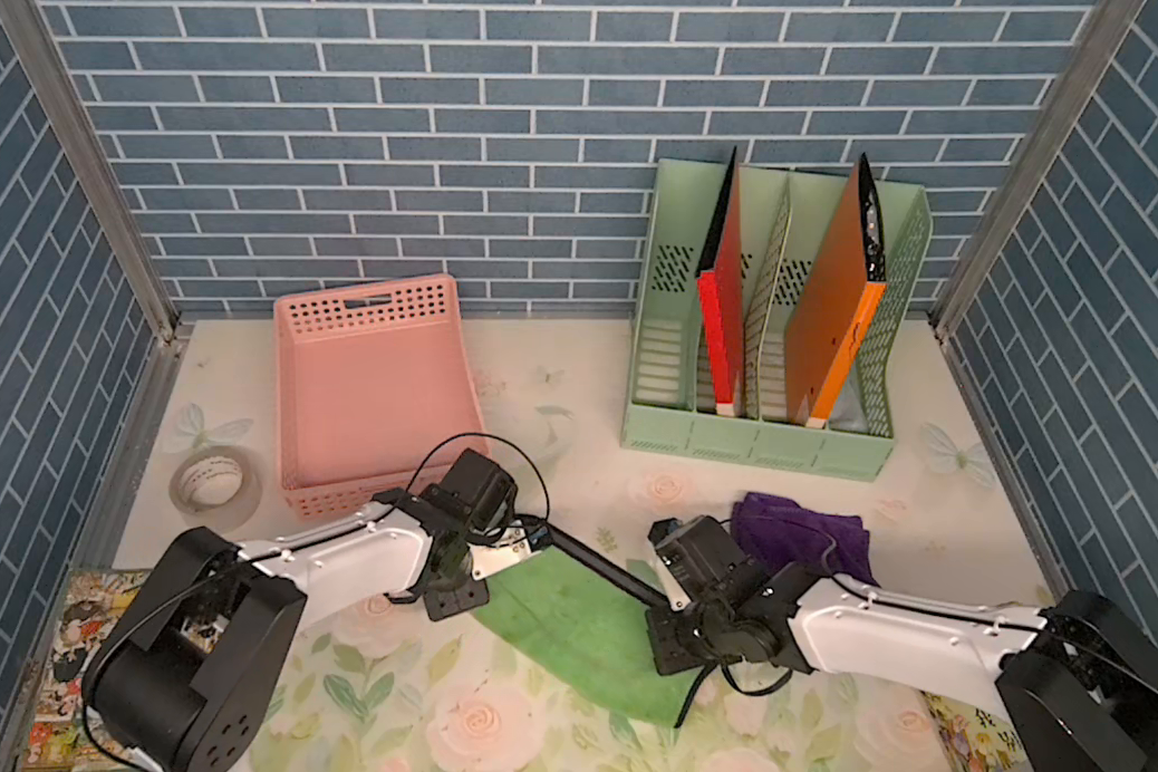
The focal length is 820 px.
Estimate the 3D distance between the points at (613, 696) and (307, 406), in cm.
55.7
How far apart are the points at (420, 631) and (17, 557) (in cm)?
45.4
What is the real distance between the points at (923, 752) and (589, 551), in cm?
40.2
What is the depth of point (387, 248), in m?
1.177
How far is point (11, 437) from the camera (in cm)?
89.7
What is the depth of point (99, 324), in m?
1.108
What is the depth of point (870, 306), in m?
0.847
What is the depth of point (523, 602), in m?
0.928
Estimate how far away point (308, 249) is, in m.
1.177
